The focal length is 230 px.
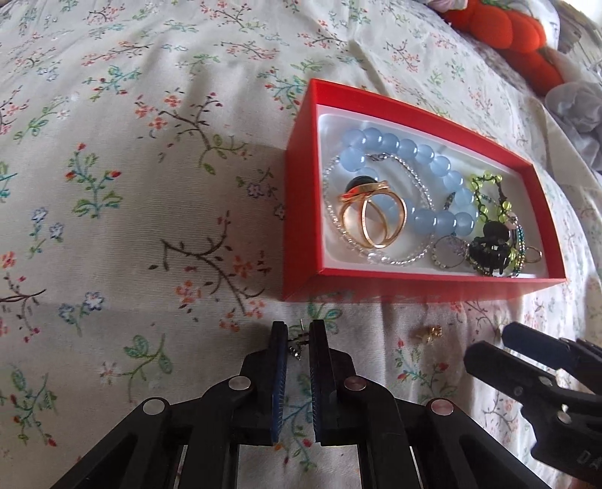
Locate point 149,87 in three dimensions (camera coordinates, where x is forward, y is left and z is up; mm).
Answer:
(137, 101, 110)

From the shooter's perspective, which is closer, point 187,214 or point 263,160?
point 187,214

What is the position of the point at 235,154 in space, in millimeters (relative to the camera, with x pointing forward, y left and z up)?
(142, 37, 54)

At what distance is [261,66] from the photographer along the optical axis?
17.5cm

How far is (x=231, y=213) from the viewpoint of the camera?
0.429ft

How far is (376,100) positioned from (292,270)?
9.3 centimetres

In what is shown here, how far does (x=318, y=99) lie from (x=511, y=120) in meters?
0.446

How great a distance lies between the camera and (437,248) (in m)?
0.120

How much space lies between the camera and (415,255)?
117 mm

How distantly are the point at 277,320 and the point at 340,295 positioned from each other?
3.1cm

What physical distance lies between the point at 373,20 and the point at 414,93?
0.145m

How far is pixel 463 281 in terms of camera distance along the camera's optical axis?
9.6 cm

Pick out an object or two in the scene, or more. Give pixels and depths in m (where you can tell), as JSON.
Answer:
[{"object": "red box", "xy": [301, 210]}, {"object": "small stud earring", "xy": [297, 344], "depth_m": 0.124}, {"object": "orange plush toy", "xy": [507, 34]}]

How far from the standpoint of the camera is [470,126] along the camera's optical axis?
0.790ft

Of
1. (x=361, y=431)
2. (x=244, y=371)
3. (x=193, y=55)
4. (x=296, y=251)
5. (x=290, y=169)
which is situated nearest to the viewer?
(x=361, y=431)

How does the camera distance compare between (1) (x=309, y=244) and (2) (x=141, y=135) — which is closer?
(1) (x=309, y=244)

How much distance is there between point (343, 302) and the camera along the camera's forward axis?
135 millimetres

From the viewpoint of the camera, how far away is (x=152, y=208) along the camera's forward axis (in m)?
0.117
